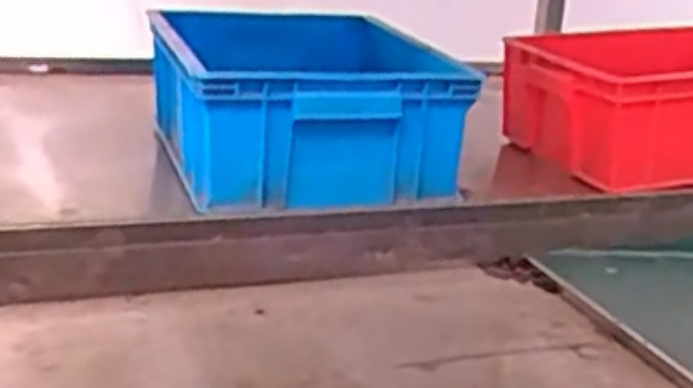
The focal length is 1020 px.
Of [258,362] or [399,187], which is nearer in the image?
[399,187]

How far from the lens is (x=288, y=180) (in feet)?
3.51

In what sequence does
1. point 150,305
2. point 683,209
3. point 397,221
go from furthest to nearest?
point 150,305 → point 683,209 → point 397,221

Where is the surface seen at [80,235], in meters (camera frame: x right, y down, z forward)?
(-0.243, 0.039, 0.952)

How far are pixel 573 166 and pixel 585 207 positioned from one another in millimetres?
183

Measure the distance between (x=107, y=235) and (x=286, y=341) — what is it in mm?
796

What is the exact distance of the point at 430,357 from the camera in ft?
5.62

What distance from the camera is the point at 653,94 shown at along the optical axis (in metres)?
1.20

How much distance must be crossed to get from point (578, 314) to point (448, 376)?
1.201 ft

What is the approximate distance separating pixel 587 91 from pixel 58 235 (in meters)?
0.65

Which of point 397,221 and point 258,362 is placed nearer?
point 397,221

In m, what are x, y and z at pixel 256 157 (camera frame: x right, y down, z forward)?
(-0.092, -0.037, 1.055)

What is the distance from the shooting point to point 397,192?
111.2cm

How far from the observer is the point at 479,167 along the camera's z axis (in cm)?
153.4

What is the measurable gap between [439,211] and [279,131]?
7.71 inches

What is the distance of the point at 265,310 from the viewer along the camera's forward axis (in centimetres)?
183.3

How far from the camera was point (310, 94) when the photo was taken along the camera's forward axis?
105.1 centimetres

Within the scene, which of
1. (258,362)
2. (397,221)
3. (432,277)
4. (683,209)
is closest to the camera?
(397,221)

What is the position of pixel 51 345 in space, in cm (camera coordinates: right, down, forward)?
(-47.4, 24.4, 167.1)

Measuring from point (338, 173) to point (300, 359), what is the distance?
0.60 meters

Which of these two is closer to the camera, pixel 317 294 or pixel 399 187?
pixel 399 187

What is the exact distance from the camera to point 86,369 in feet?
5.22

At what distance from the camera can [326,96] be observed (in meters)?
1.06
